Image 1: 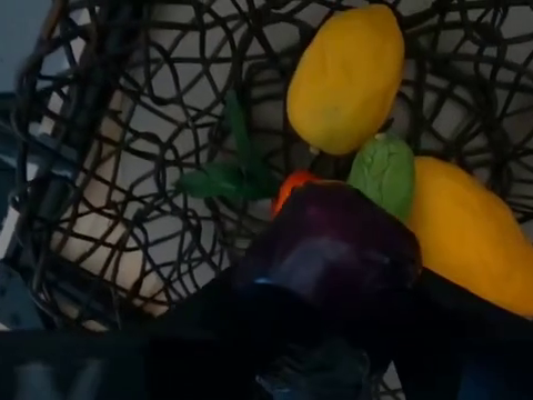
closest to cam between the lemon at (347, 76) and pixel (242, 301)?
pixel (242, 301)
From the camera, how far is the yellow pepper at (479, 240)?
roughly 0.176 m
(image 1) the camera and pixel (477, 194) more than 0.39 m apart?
no
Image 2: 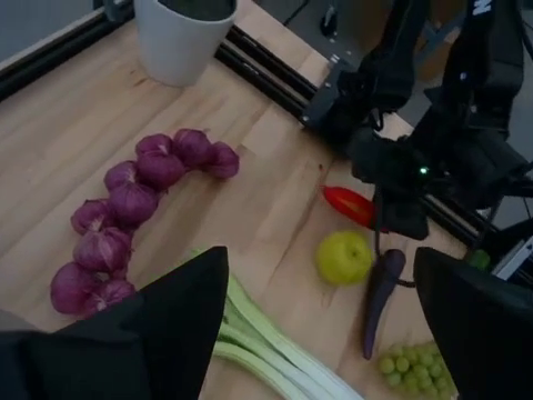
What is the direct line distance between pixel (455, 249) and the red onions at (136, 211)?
roughly 0.564 m
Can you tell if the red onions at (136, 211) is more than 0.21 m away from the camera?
yes
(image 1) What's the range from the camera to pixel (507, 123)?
roughly 0.204 m
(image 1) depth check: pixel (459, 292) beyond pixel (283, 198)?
no
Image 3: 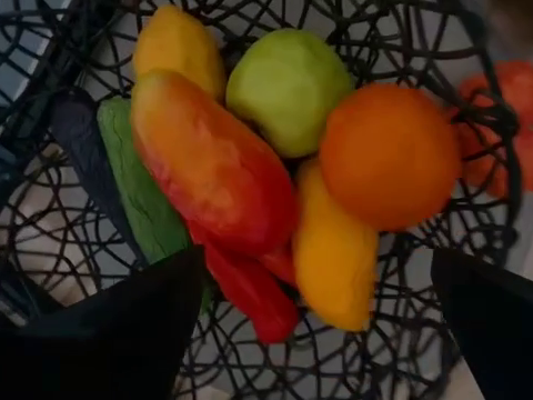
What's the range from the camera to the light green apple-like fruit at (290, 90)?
roughly 0.193 m
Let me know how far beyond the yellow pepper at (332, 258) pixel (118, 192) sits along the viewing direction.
roughly 0.041 m
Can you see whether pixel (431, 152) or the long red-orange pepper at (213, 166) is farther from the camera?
the long red-orange pepper at (213, 166)
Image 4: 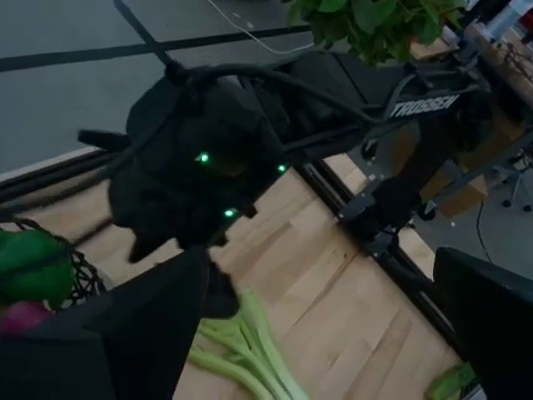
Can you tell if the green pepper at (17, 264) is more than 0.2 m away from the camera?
yes
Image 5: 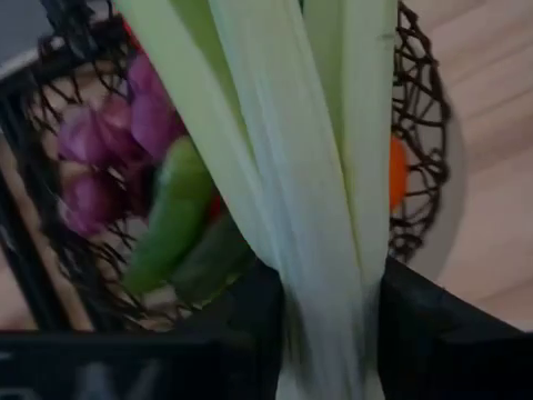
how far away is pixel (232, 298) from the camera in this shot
roughly 0.072 m
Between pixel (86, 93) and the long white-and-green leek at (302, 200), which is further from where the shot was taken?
pixel (86, 93)
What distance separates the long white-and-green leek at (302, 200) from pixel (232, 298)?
roughly 0.025 m
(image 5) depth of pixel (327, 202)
roughly 0.077 m
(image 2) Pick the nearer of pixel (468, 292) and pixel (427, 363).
pixel (468, 292)
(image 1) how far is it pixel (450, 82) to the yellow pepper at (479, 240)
roughly 0.097 m
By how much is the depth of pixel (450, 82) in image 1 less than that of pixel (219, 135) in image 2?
0.335 m
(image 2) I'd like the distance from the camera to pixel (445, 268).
roughly 0.086 m
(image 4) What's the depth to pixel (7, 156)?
roughly 1.319 m
